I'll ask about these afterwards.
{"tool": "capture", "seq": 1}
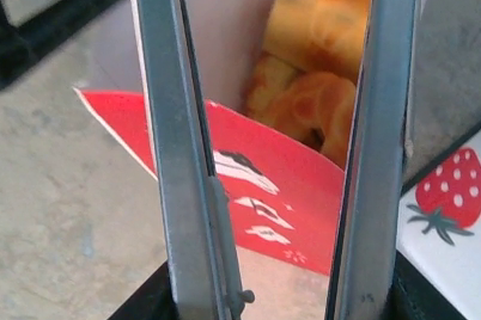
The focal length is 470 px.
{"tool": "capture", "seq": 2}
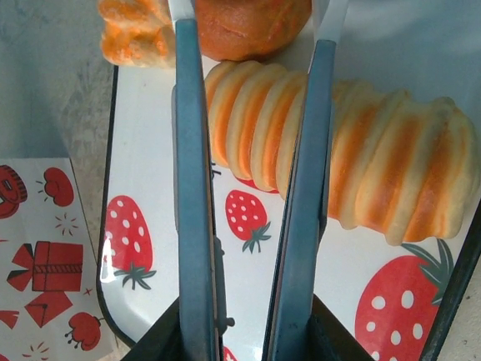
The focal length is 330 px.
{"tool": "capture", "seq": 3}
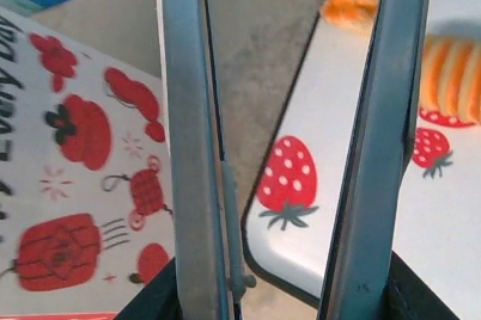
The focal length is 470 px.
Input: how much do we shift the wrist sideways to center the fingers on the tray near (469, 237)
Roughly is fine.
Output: 0.14 metres to the right
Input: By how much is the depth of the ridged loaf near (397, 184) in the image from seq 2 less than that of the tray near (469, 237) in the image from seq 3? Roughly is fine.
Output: 0.22 metres
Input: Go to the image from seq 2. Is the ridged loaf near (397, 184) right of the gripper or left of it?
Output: right
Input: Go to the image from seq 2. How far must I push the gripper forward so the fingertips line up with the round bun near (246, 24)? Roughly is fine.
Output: 0.11 metres
